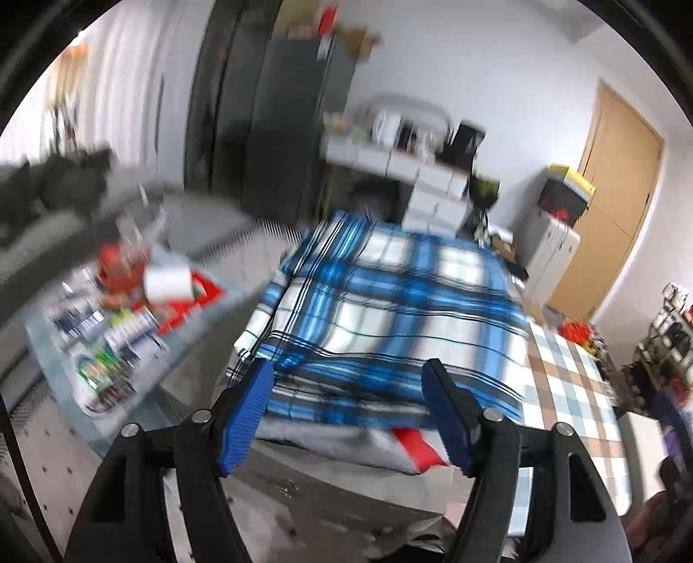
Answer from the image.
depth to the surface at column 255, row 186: 1461 mm
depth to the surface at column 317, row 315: 188 mm
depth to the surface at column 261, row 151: 1319 mm
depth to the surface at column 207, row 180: 1509 mm
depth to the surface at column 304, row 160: 1304 mm
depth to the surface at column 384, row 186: 1513 mm
